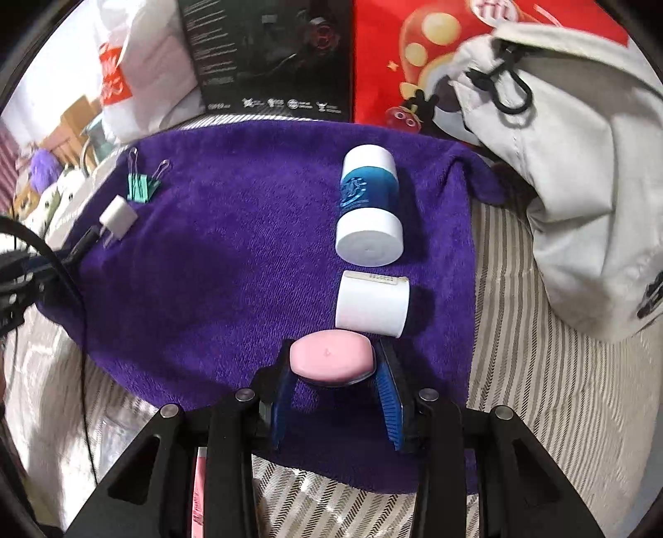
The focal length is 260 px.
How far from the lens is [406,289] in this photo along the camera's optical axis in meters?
0.110

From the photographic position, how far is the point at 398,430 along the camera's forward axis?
6.7 cm

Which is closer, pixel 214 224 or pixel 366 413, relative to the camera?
pixel 366 413

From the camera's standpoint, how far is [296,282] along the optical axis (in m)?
0.145

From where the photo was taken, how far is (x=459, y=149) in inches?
5.58

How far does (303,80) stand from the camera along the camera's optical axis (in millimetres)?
197

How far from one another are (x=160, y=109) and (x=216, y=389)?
1.170ft

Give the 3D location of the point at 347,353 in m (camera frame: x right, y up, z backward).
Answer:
(0.004, -0.027, -0.095)

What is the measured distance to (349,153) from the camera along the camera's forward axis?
0.504ft

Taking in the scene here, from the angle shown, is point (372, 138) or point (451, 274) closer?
point (451, 274)

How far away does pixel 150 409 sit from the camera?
0.372 ft

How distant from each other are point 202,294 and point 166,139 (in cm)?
18.8

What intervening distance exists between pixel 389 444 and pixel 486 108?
0.606ft

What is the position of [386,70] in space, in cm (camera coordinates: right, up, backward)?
(4.1, 17.3, -15.3)

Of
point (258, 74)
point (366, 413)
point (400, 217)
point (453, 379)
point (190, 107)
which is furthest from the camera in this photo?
point (190, 107)

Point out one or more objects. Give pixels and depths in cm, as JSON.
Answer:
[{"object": "pink oval soap", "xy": [330, 358], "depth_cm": 9.4}]

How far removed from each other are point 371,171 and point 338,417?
0.436 feet

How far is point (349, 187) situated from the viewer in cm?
13.7
